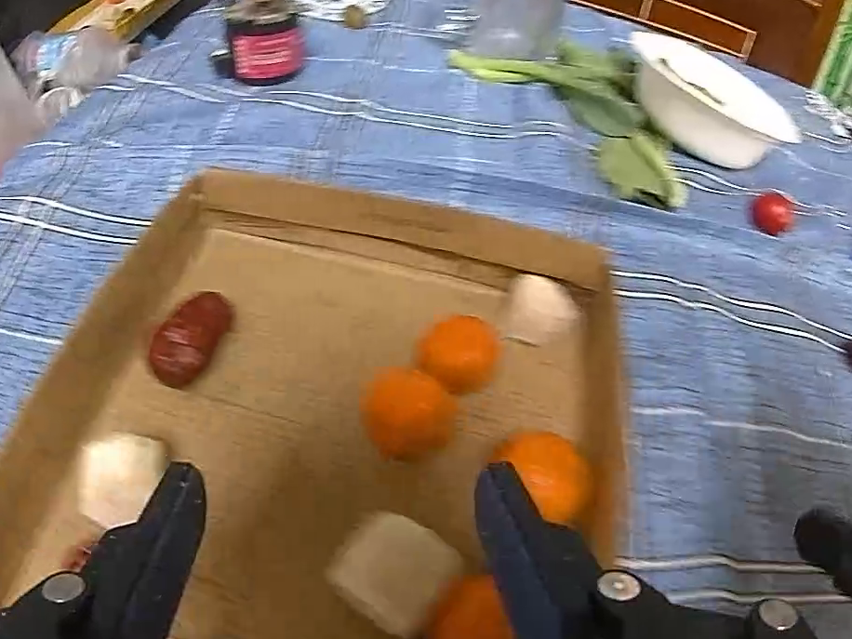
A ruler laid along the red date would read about 0.045 m.
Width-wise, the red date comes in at 0.026 m.
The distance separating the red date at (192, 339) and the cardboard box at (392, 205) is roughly 0.108 m.
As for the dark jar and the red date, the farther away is the dark jar.
